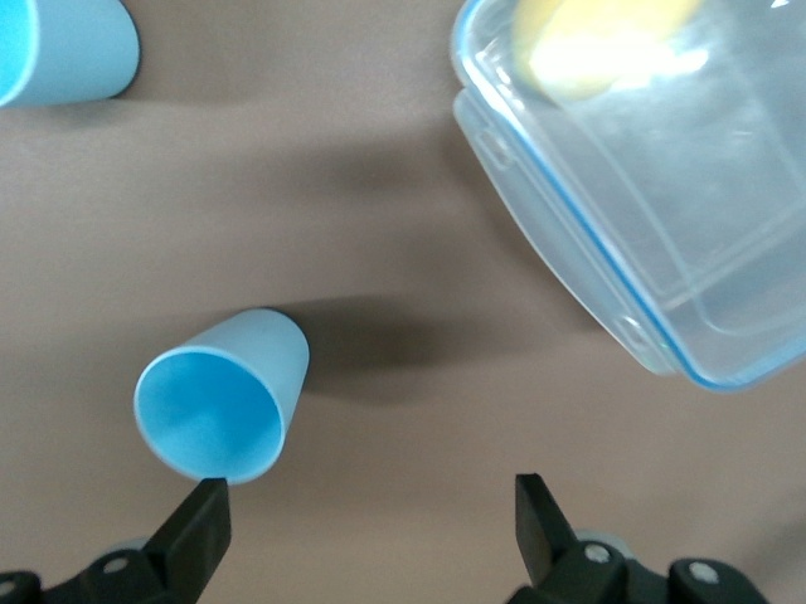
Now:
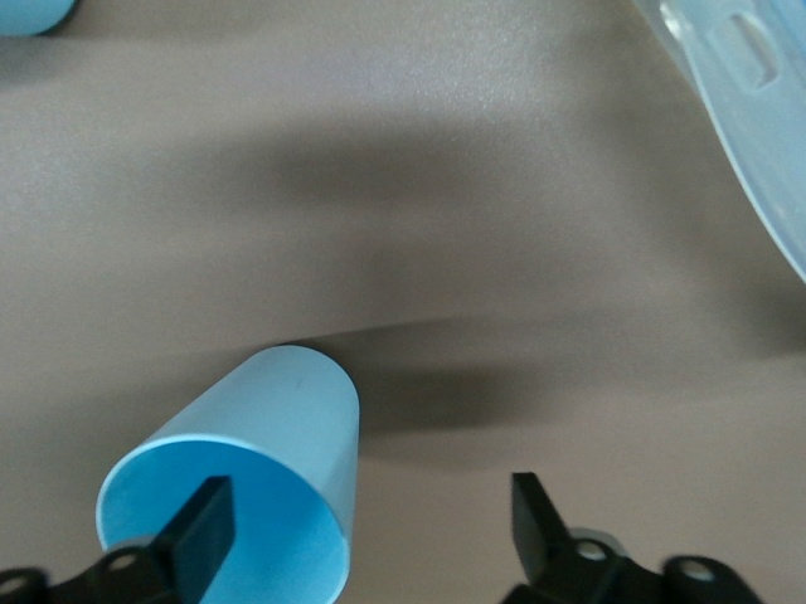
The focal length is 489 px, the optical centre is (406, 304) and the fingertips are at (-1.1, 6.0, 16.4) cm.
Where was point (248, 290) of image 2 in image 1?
[237, 269]
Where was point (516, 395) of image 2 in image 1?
[419, 349]
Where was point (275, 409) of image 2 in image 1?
[248, 342]
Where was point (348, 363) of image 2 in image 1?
[303, 324]
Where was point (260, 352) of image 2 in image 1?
[243, 313]
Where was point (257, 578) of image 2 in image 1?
[232, 452]
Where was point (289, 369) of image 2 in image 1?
[263, 322]
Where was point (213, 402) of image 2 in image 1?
[210, 335]
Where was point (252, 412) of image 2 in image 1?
[238, 343]
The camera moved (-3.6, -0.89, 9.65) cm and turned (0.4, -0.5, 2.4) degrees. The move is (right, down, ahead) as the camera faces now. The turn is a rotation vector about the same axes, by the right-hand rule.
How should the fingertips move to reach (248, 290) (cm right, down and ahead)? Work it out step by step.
Match in image 1: (237, 269)
Lens distortion: small
Without the rotation = (237, 269) rotated by (-0.4, 0.5, -2.4) degrees = (241, 280)
Parallax in y = 280 - 290 = -10 px
Pixels from centre = 280 - 304 = -24 px
Depth = (focal length · move down - pixels from centre · move ahead) / parallax = (489 · (-0.89) - (-24) · 9.65) / (-10) = (-435.21 - (-231.6)) / (-10) = -203.61 / (-10) = 20.4 cm
Right of the camera = (x - centre x) · depth / focal length = (248 - 406) · 20.4 / 489 = -6.6 cm
Down from the camera = (y - centre y) · depth / focal length = (290 - 304) · 20.4 / 489 = -0.6 cm
Offset = (right, down, depth) - fingertips = (-6.6, -0.6, 20.4) - (-1.1, 6.0, 16.4) = (-5.5, -6.6, 4.0) cm
Would the fingertips close on that exact spot? no
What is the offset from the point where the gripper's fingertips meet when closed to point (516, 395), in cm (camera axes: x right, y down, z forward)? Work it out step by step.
Match in image 1: (419, 349)
Lens distortion: small
Without the rotation = (419, 349) rotated by (-0.4, 0.5, -2.4) degrees = (425, 352)
Parallax in x = 425 - 516 = -91 px
Pixels from centre = 425 - 406 = 19 px
Depth = (focal length · move right - pixels from centre · move ahead) / parallax = (489 · (-3.6) - 19 · 9.65) / (-91) = (-1760.4 - 183.35) / (-91) = -1943.75 / (-91) = 21.4 cm
Right of the camera = (x - centre x) · depth / focal length = (516 - 406) · 21.4 / 489 = 4.8 cm
Down from the camera = (y - centre y) · depth / focal length = (395 - 304) · 21.4 / 489 = 4.0 cm
Offset = (right, down, depth) - fingertips = (4.8, 4.0, 21.4) - (-1.1, 6.0, 16.4) = (5.9, -2.0, 5.0) cm
Would the fingertips close on that exact spot? no
